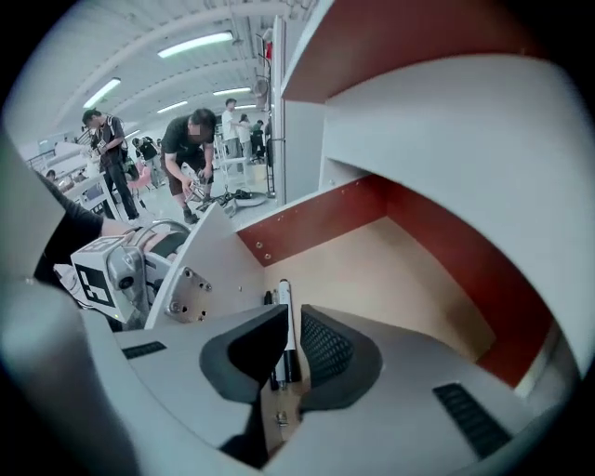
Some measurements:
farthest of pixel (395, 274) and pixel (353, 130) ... pixel (395, 274)
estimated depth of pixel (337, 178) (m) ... 0.207
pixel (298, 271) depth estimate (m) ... 0.235
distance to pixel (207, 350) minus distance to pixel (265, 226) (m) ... -0.178
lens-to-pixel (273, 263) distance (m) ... 0.262
